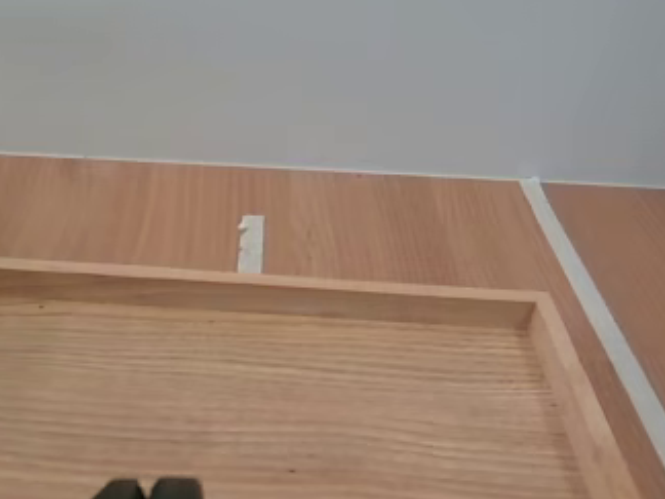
Say the depth of the point at (300, 389). about 30.9 centimeters
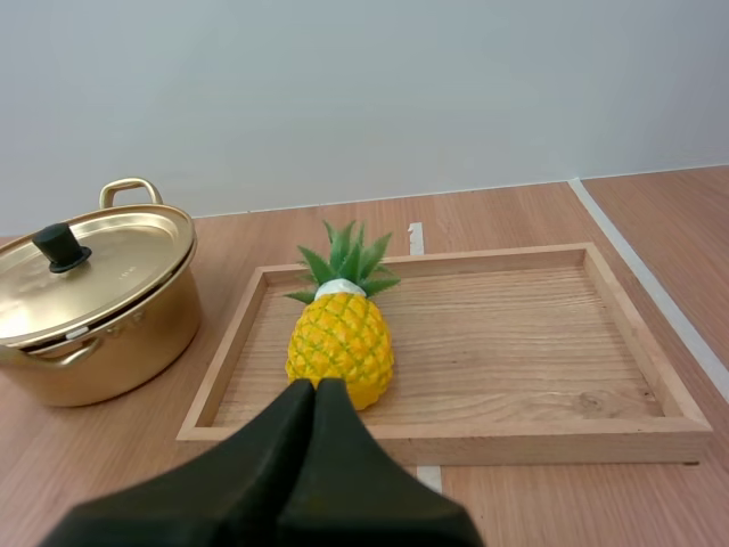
Say the depth of the point at (238, 184). about 48.3 centimeters
